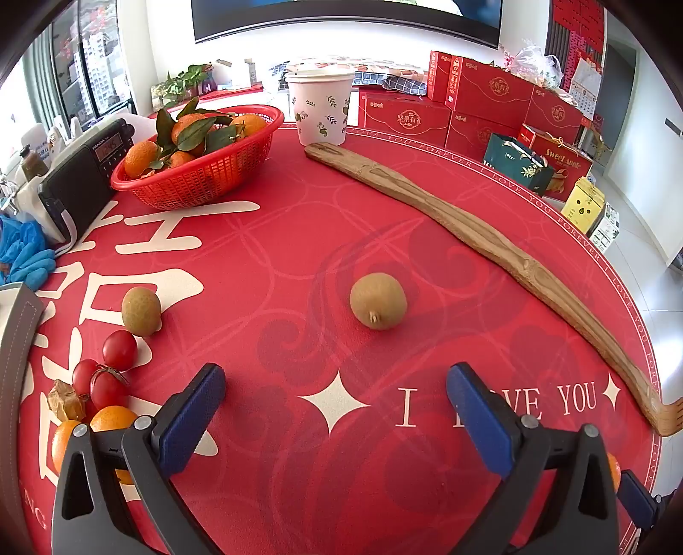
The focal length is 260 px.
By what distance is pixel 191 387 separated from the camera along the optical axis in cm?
8.5

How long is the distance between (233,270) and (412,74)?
57.34 inches

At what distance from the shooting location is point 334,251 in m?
0.158

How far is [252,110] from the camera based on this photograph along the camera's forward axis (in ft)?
0.732

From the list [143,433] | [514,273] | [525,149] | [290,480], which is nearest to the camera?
[143,433]

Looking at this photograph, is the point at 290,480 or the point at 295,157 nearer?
the point at 290,480

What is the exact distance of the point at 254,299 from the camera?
13.8cm

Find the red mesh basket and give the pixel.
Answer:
(205, 179)

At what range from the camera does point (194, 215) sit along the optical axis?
185 mm

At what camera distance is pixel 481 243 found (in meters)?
0.154

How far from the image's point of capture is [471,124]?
3.003 ft

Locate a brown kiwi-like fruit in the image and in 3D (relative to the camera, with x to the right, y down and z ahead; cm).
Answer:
(378,301), at (1.8, 0.4, 11.0)

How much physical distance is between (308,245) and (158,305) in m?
0.098

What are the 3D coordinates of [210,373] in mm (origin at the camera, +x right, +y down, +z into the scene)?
(-52, 34, 98)

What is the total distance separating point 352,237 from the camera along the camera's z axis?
16.5cm

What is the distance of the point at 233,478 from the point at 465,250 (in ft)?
0.607

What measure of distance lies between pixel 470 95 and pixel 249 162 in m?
1.190

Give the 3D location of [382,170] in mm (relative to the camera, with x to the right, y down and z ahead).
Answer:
(40, -102, 203)

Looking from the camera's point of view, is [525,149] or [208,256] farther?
[525,149]
